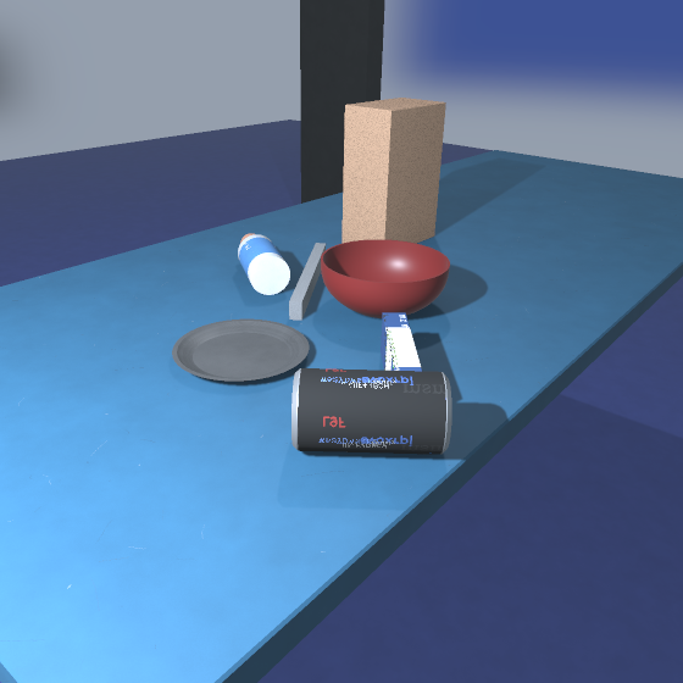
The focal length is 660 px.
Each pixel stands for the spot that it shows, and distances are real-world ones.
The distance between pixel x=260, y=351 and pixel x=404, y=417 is 23.3 centimeters.
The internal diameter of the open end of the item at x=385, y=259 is 14.7 centimeters.
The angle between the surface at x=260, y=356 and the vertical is 90°.
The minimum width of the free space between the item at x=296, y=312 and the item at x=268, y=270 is 1.3 centimeters.
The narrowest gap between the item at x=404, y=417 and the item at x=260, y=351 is 7.0 centimeters.
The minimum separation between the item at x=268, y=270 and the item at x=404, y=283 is 4.7 centimeters.
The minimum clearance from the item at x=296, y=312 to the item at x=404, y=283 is 2.1 centimeters.
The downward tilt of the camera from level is 27°.
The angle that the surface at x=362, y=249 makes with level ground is 85°.
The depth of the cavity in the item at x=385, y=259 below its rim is 5.6 centimeters.
